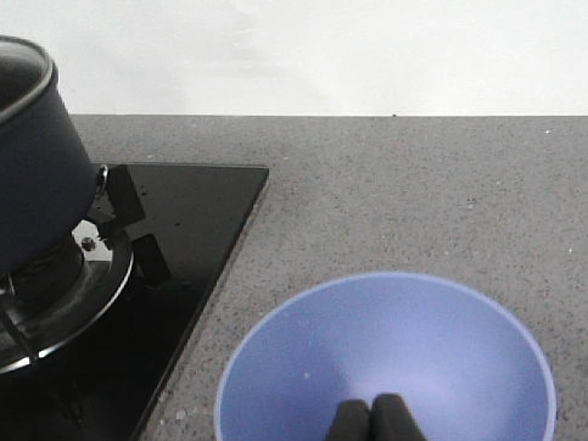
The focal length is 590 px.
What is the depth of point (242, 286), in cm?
42.9
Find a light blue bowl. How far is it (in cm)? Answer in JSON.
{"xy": [421, 338], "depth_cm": 33.2}
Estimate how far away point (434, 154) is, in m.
0.542
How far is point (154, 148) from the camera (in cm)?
58.5
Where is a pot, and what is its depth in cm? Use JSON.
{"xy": [37, 173], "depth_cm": 33.5}
